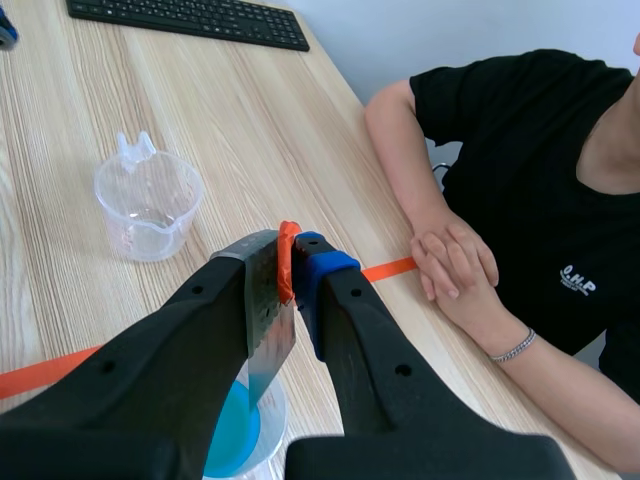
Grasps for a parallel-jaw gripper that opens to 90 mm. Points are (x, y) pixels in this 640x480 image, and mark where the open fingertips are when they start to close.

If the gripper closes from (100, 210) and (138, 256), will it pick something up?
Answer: No

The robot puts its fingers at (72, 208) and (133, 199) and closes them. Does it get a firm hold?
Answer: Yes

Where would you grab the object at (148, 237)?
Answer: [[87, 248], [148, 219]]

